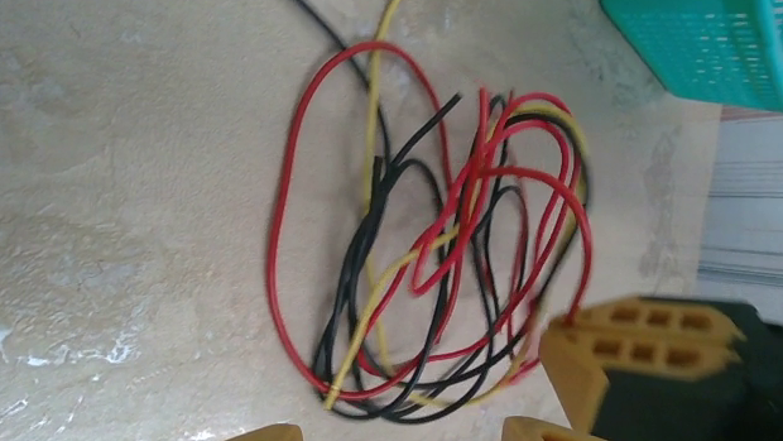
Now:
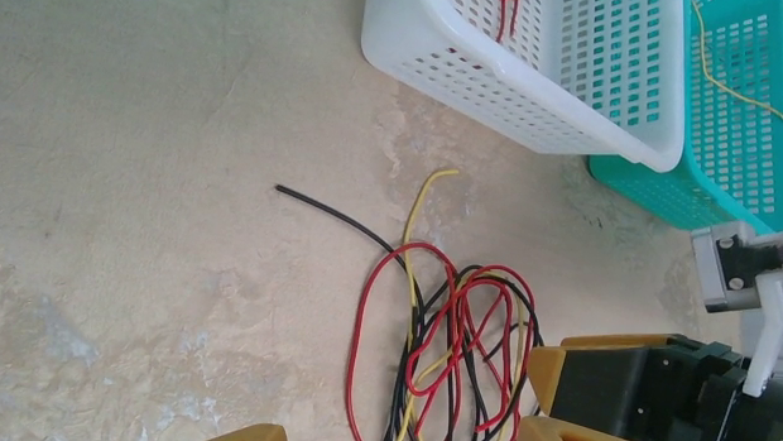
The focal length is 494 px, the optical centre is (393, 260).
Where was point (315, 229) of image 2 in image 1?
[193, 0]
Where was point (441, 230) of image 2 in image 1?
[408, 44]
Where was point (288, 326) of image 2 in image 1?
[144, 174]
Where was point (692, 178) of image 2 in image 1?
[755, 10]
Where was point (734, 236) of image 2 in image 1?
moved
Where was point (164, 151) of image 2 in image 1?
out of view
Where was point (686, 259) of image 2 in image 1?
[674, 135]
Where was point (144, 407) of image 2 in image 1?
out of view
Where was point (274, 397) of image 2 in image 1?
[122, 296]
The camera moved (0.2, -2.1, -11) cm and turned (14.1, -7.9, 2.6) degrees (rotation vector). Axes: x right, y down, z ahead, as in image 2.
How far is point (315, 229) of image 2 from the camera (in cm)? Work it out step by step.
Match in image 1: (193, 0)
Lens distortion: small
Corrected for the turn = (193, 0) rotated by (-14.1, 7.9, -2.6) degrees = (275, 154)
Shift in y = 154 - 229 = -75 px
Pixels from centre = 154 - 260 = -106 px
Depth = (focal length * move down - pixels from centre * move ahead) / shift = (494 * (-2.1) - (-106) * (-11)) / (-75) = (-1037.4 - 1166) / (-75) = -2203.4 / (-75) = 29.4 cm
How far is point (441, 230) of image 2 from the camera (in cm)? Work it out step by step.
Match in image 1: (408, 44)
Lens distortion: small
Corrected for the turn = (408, 44) rotated by (-14.1, 7.9, -2.6) degrees = (467, 174)
Shift in y = 174 - 230 = -56 px
Pixels from centre = 174 - 260 = -86 px
Depth = (focal length * move down - pixels from centre * move ahead) / shift = (494 * (-2.1) - (-86) * (-11)) / (-56) = (-1037.4 - 946) / (-56) = -1983.4 / (-56) = 35.4 cm
